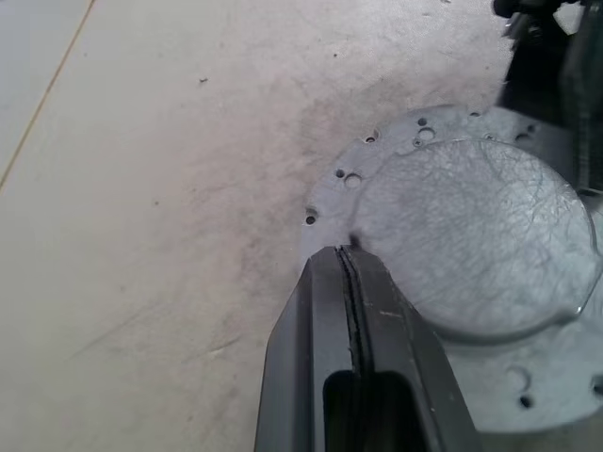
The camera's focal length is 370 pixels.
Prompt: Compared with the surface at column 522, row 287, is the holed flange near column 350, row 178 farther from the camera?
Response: Yes

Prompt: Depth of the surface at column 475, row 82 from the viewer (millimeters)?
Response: 172

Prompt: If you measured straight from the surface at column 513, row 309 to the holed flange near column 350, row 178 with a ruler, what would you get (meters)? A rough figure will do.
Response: 0.06

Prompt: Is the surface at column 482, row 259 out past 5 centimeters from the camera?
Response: Yes

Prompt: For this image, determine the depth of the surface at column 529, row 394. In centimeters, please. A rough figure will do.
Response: 8

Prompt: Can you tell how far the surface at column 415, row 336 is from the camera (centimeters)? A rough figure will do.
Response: 6

